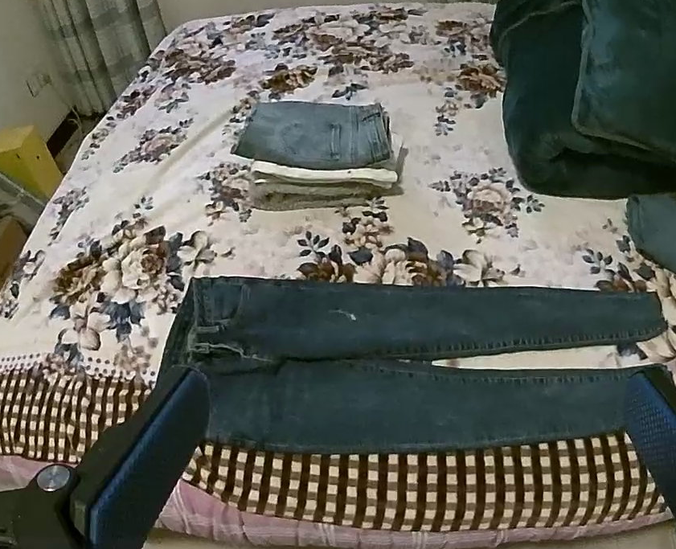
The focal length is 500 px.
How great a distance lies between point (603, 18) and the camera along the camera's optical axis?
0.886 meters

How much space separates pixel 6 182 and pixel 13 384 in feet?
3.599

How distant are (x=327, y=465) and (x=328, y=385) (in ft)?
0.450

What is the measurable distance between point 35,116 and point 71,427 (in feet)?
6.388

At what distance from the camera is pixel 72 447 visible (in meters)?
0.771

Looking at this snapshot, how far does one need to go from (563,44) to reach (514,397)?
2.613 feet

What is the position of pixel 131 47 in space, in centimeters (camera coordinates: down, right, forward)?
(-104.2, -103.3, 203.0)

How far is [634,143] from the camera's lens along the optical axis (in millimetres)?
817

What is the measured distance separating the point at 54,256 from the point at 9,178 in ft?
2.788

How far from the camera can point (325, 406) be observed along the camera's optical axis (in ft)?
2.550

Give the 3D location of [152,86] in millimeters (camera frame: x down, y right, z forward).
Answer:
(-622, -663, 1526)

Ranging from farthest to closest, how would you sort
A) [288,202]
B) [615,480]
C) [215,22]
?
[215,22] → [288,202] → [615,480]

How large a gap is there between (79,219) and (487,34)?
4.567 ft

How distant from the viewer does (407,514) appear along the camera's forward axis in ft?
2.222

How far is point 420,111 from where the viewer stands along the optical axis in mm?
1247

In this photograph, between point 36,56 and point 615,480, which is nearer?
point 615,480

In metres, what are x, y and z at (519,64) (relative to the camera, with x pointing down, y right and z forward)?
(-0.499, 0.424, 1.036)

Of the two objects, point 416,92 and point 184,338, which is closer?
point 184,338

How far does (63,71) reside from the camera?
2.168 m

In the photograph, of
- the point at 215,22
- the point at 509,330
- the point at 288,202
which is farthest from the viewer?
the point at 215,22

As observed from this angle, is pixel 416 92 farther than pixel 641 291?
Yes

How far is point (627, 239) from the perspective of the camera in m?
0.918

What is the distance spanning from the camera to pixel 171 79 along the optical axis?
152.5 centimetres
